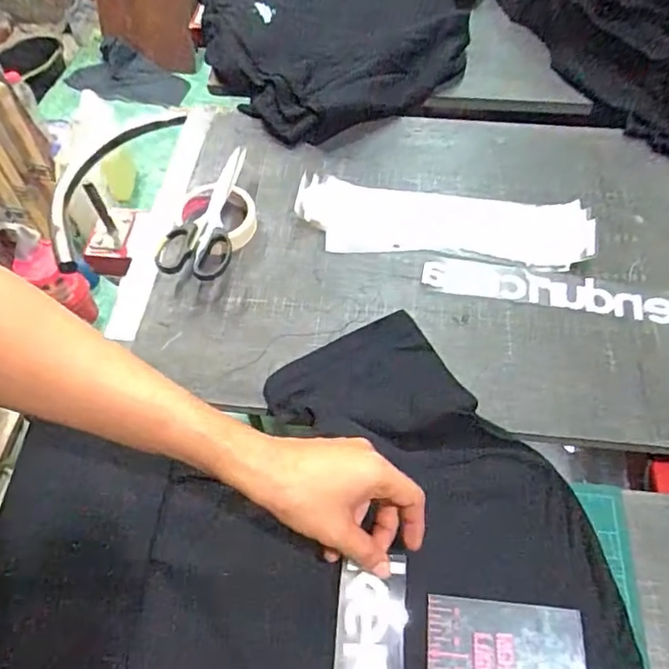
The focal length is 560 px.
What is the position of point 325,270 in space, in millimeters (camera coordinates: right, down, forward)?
(-10, -71, 623)

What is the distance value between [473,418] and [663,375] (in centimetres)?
20.3

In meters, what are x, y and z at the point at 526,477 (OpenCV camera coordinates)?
(0.165, 0.123, 0.481)

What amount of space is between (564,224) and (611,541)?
1.110 ft

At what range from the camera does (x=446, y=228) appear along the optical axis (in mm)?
646

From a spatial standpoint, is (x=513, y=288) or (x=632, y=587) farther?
(x=513, y=288)

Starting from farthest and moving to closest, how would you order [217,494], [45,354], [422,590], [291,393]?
[291,393] > [217,494] > [422,590] > [45,354]

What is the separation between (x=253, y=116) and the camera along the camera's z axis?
2.533ft

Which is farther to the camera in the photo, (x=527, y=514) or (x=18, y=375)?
(x=527, y=514)

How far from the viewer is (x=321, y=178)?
2.240ft

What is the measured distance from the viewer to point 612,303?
597 millimetres

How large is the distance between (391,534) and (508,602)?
0.105 m

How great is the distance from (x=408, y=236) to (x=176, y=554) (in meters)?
0.408

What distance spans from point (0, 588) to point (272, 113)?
620 millimetres

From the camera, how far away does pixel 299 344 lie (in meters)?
0.576

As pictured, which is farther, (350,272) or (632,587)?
(350,272)

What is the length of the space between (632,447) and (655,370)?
91 mm

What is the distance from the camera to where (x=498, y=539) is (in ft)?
1.498

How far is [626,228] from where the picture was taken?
2.116ft

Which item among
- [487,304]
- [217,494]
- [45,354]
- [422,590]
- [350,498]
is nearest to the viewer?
[45,354]

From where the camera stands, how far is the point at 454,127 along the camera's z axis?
75.0 cm

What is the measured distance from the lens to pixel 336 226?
0.655 metres

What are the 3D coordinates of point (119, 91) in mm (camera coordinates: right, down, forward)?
(-904, -1021, 2344)
